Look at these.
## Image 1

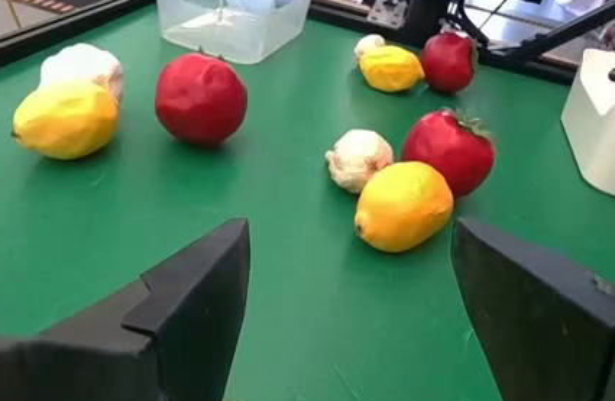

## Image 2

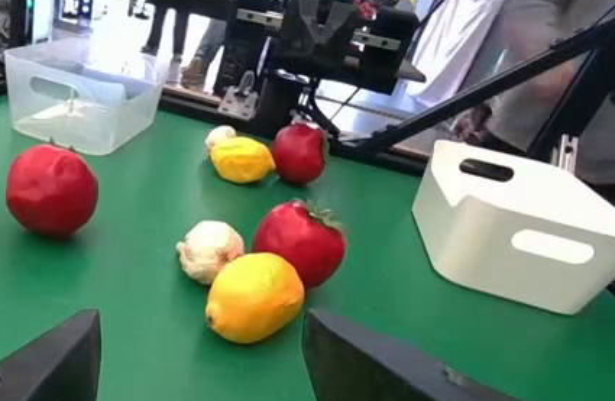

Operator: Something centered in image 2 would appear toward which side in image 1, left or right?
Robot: right
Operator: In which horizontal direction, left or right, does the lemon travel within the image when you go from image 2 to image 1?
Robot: right
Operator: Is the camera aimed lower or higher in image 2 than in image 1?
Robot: higher
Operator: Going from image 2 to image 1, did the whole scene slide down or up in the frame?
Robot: up
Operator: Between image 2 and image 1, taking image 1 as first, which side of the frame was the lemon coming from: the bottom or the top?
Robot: the top
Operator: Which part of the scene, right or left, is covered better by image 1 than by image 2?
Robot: left
